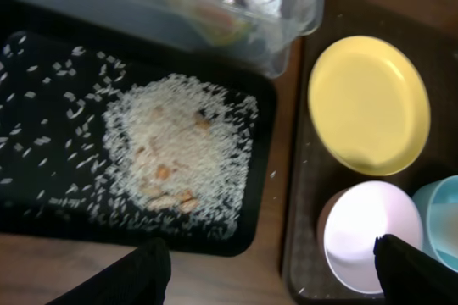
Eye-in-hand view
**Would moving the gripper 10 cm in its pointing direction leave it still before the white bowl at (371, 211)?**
yes

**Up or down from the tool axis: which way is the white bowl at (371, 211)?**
down

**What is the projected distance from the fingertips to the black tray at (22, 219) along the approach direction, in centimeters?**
11.7 cm

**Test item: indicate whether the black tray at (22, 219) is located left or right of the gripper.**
left

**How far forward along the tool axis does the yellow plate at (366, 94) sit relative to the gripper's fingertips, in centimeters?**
30.1 cm

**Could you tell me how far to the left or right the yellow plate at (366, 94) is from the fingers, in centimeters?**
right: 13.1 cm

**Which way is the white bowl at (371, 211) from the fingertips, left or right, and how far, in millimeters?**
right: 126 mm

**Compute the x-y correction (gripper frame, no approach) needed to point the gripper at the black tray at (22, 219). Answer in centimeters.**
left: 21.7 cm; down: 8.6 cm

